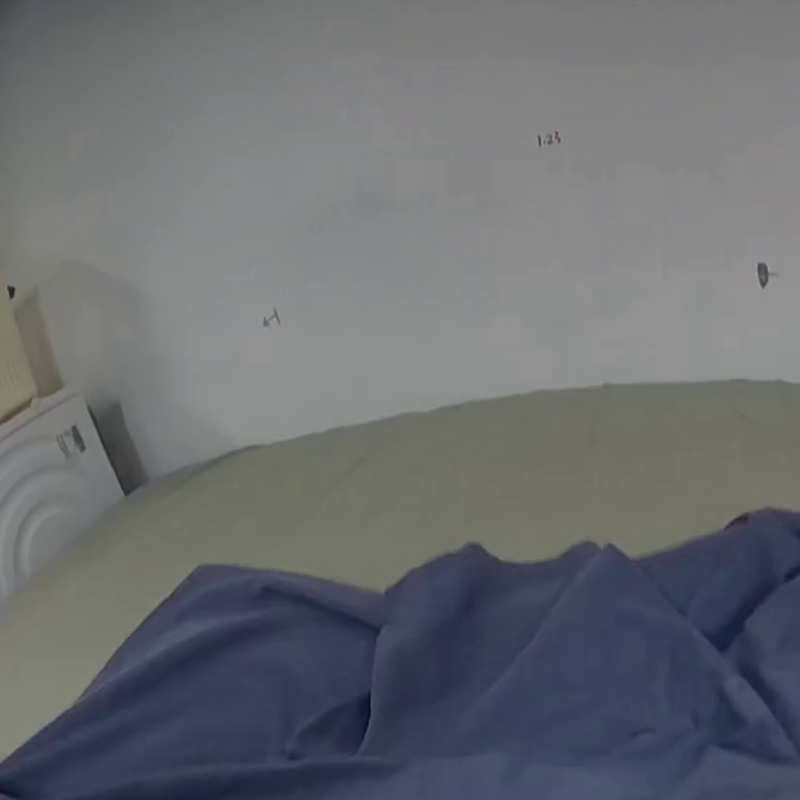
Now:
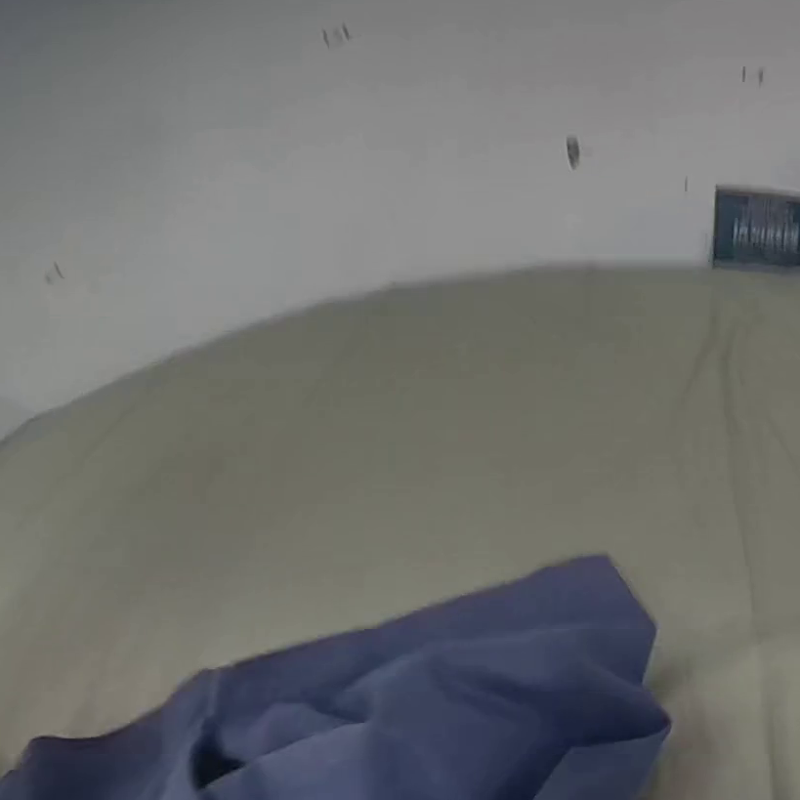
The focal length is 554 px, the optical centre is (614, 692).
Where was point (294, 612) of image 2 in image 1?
hidden
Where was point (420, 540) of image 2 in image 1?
hidden
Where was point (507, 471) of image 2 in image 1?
hidden
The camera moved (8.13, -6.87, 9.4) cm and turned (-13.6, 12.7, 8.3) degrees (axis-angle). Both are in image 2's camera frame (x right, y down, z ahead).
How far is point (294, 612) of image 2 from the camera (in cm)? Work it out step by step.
Match in image 1: hidden, so can't triangulate
Depth ≈ 20.0 cm
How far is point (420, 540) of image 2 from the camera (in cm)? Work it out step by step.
Match in image 1: hidden, so can't triangulate
Depth ≈ 21.7 cm
